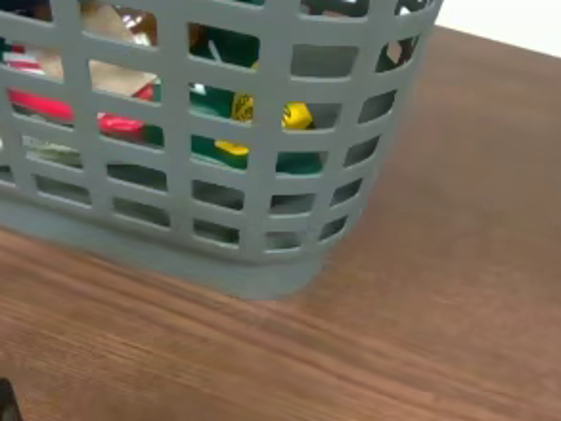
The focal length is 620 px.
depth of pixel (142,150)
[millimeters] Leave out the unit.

242

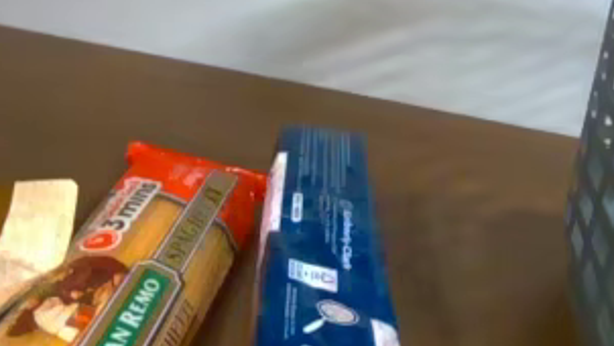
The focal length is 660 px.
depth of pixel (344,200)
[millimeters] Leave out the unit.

332

